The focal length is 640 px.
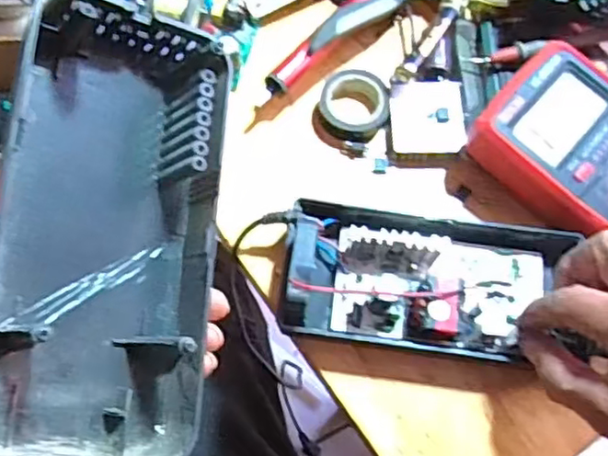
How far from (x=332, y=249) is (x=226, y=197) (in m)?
0.082

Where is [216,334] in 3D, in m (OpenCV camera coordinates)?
(-0.042, 0.051, 0.313)

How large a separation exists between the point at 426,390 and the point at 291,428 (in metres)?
0.516

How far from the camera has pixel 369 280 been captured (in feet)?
1.323

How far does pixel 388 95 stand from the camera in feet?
1.465

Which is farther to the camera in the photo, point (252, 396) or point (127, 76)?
point (252, 396)

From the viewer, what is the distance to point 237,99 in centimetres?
45.8

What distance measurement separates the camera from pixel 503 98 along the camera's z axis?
0.406 meters

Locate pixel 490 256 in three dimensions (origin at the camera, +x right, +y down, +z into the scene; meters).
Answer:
(0.117, 0.018, 0.408)

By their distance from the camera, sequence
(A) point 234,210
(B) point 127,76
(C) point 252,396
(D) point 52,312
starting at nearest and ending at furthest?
(D) point 52,312, (B) point 127,76, (A) point 234,210, (C) point 252,396

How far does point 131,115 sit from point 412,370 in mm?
224

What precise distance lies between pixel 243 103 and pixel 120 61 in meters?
0.136

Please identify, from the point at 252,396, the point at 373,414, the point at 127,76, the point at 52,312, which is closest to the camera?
the point at 52,312

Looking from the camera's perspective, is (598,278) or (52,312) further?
(598,278)

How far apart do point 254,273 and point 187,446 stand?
0.462ft

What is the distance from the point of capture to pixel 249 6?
0.471m

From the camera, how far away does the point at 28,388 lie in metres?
0.287

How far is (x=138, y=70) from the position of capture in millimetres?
336

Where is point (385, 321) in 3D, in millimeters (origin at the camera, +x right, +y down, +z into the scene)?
(50, 57, 396)

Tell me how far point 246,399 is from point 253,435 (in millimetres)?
30

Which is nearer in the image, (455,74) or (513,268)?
(513,268)

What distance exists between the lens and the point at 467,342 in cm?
38.2

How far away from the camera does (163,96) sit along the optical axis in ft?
1.122
